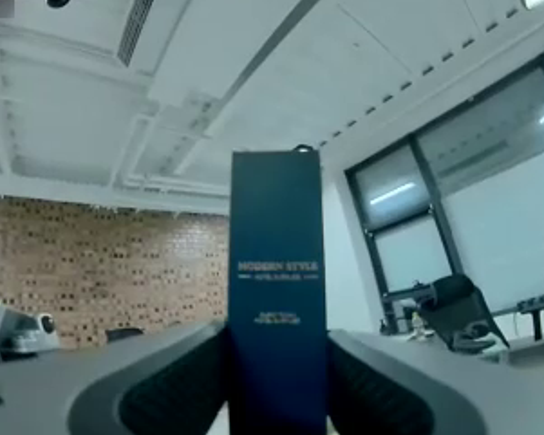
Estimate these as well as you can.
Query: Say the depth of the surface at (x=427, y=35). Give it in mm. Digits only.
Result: 1870
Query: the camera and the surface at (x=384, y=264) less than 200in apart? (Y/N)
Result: Y
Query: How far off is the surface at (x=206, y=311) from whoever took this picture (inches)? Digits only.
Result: 136.6
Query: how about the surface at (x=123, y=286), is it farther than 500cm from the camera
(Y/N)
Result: N
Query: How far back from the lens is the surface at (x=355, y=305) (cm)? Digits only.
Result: 305.9
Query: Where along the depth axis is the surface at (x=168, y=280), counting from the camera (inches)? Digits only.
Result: 130.7
